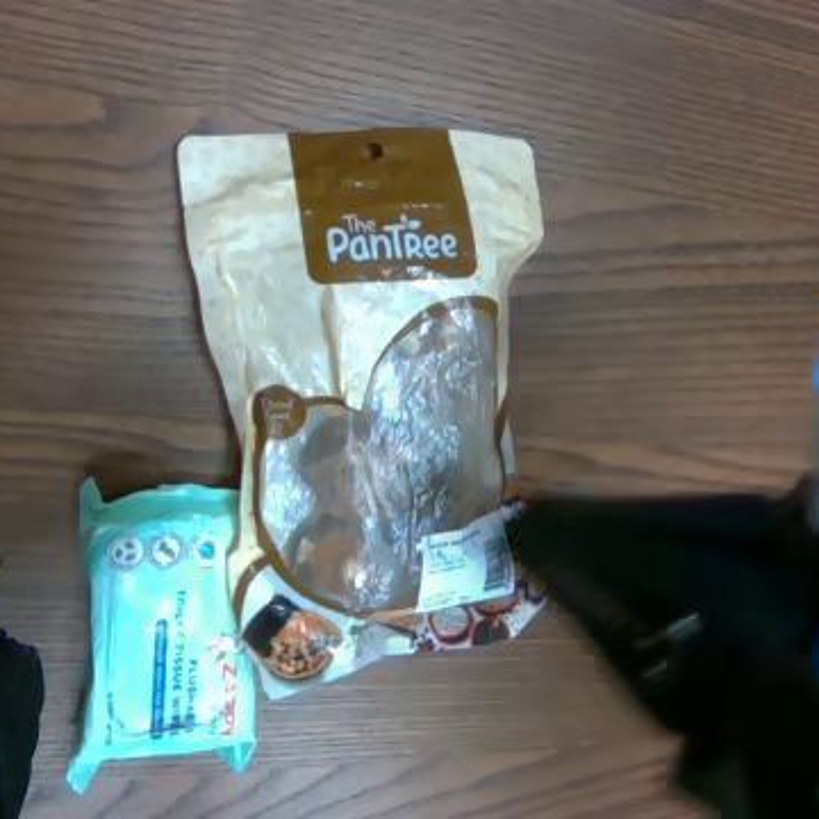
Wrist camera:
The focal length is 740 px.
> How far across, left or right, is the teal wipes pack @ (164, 626) from the jaws?
84mm to the left
> What forward distance along the gripper's pointing direction separates the fingertips from the teal wipes pack @ (164, 626)?
approx. 153mm
